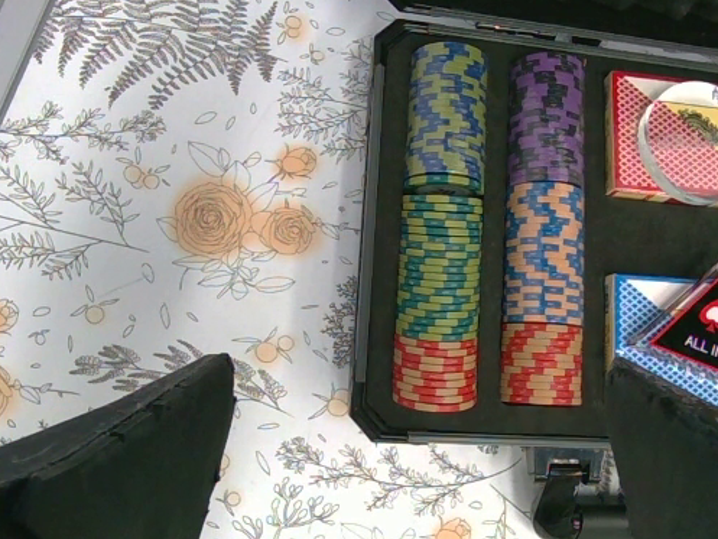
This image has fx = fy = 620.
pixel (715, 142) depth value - 11.9 inches
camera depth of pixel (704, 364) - 10.9 inches
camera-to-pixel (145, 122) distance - 13.9 inches
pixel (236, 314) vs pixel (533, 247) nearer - pixel (533, 247)
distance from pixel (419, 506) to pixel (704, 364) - 6.4 inches
